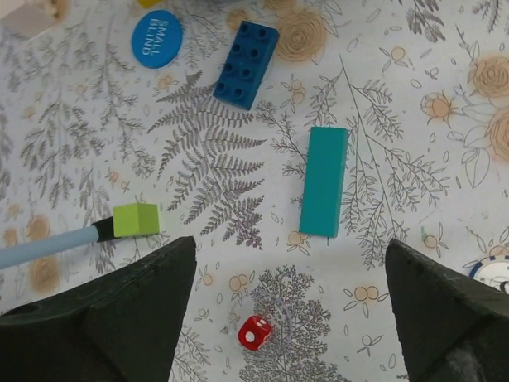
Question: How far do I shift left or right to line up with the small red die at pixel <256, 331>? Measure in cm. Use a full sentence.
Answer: In the left-right direction, the small red die at pixel <256, 331> is displaced from the claw by 2.3 centimeters left.

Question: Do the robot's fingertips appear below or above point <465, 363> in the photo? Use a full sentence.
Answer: In the photo, the robot's fingertips are above point <465, 363>.

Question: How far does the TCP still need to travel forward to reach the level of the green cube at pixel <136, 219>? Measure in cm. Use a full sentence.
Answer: Along where the gripper points, the separation between its tips and the green cube at pixel <136, 219> is 8.6 centimeters.

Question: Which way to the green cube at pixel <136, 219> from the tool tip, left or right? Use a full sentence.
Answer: To line up with the green cube at pixel <136, 219>, the gripper must shift left.

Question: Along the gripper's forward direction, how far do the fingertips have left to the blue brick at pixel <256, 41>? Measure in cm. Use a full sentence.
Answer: In the gripper's forward direction, the gap from the tips to the blue brick at pixel <256, 41> measures 18.8 centimeters.

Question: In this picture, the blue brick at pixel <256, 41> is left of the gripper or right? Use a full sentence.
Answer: Horizontally, the blue brick at pixel <256, 41> is offset from the gripper to the left.

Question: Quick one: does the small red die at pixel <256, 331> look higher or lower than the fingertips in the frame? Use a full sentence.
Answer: In the frame, the small red die at pixel <256, 331> appears lower than the fingertips.

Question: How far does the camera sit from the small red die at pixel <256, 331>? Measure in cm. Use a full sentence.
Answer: The small red die at pixel <256, 331> lies at roughly 24.6 centimeters from the camera.

